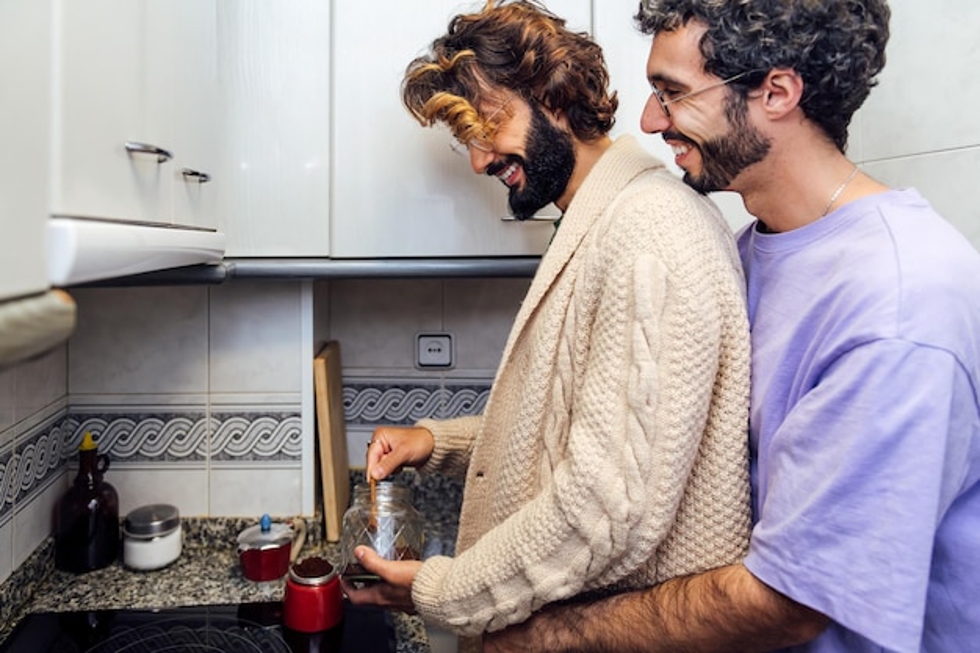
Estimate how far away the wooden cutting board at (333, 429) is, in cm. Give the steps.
Edges: (323, 343), (338, 540)
True span: about 38.3 cm
Span in the image = sqrt((338 - 323)^2 + (540 - 343)^2) = 198 px
Focal length: about 750 px
Depth = focal length * true span / span in the image = 750 * 38.3 / 198 = 145.1 cm
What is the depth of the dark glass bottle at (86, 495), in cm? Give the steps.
Edges: (86, 432), (86, 572)
True span: about 24.8 cm
Span in the image = 572 - 432 = 140 px
Depth = focal length * true span / span in the image = 750 * 24.8 / 140 = 132.9 cm
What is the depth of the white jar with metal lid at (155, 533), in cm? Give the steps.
Edges: (152, 503), (152, 571)
True span: about 12.1 cm
Span in the image = 571 - 503 = 68 px
Depth = focal length * true span / span in the image = 750 * 12.1 / 68 = 133.5 cm
